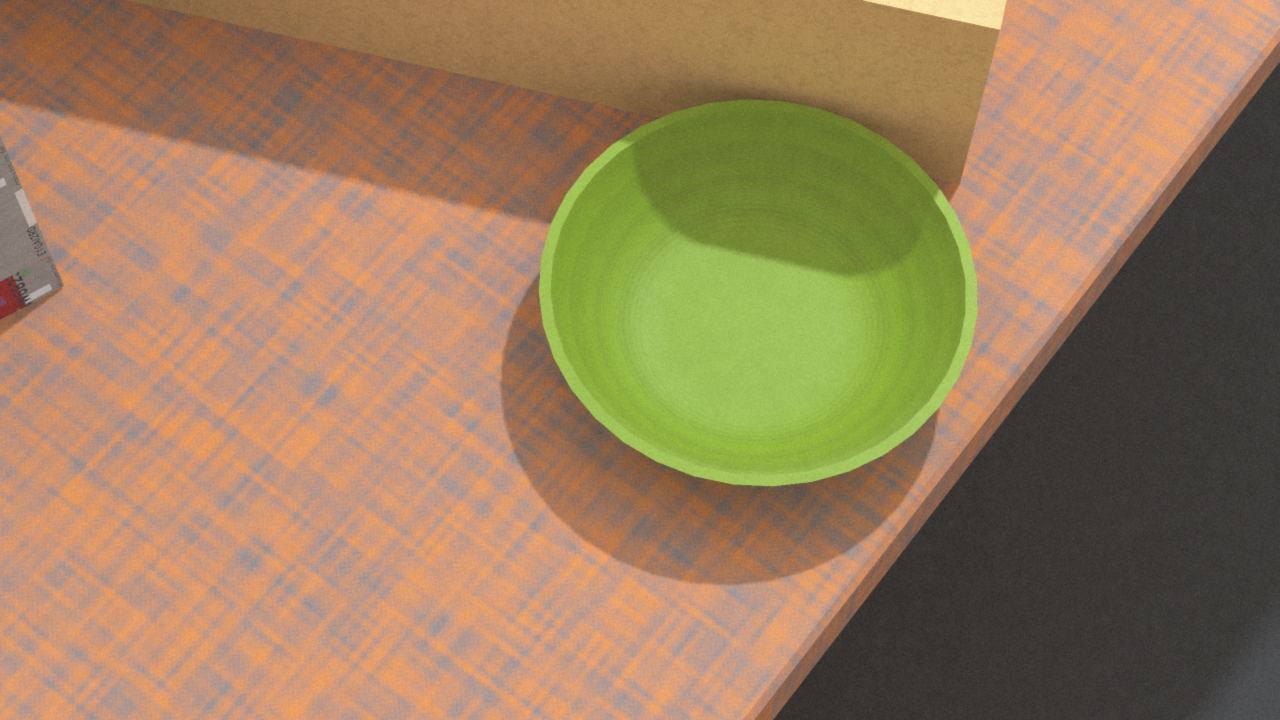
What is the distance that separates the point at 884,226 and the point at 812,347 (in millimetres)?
39

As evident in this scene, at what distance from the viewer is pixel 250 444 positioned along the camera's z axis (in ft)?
2.048

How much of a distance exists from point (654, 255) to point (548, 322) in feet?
0.155

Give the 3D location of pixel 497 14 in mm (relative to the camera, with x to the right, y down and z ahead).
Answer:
(-38, -93, 645)

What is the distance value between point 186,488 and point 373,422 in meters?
0.051

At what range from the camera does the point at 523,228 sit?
65.4cm

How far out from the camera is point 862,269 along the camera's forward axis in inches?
25.33

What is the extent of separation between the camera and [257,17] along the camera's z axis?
2.220ft

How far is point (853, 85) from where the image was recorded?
633 millimetres

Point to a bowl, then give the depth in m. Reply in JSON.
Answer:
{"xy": [758, 292], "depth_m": 0.642}

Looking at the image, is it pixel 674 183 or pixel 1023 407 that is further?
pixel 1023 407

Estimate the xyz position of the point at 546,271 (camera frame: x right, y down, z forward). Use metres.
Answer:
(-0.024, -0.023, 0.618)

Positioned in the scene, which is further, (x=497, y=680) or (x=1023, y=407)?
(x=1023, y=407)

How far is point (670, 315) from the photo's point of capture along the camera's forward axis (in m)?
0.638

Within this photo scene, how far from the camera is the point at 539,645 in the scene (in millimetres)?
600

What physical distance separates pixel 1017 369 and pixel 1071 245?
0.042 meters

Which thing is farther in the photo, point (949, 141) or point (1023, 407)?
point (1023, 407)

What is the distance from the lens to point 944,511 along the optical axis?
1445mm
